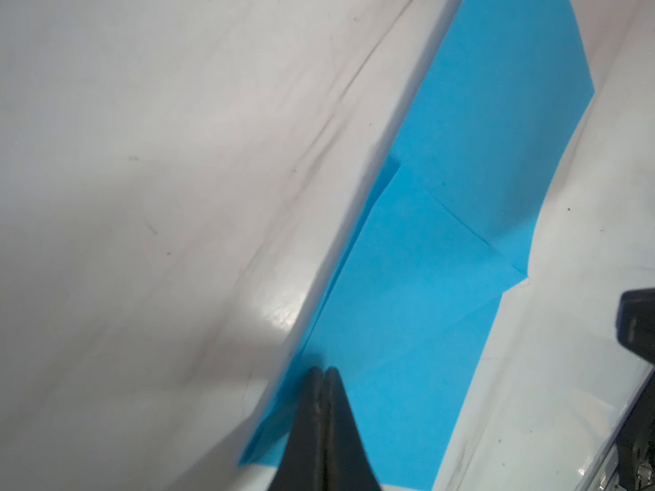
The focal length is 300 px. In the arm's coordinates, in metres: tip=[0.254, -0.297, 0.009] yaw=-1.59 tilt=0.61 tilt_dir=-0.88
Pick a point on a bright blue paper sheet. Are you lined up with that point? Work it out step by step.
Bright blue paper sheet: at (432, 260)
Where the gripper would land if lowered straight down: (314, 382)
Gap right in the image ≈ 0.050 m
Gap up in the image ≈ 0.033 m
Image right, in the arm's axes = (cos(yaw), sin(yaw)) = (cos(-1.59), sin(-1.59)) = (-0.019, -1.000)
Image up, in the arm's axes = (-sin(yaw), cos(yaw)) = (1.000, -0.019)
Move = gap right * image right + gap up * image up = 0.050 * (-0.019, -1.000) + 0.033 * (1.000, -0.019) = (0.032, -0.051) m
Goal = tip + move = (0.254, -0.297) + (0.032, -0.051) = (0.286, -0.348) m
Distance to move = sqrt(0.032^2 + (-0.051)^2) = 0.060 m
Lined up (within 0.02 m)? 0.060 >= 0.02, so no
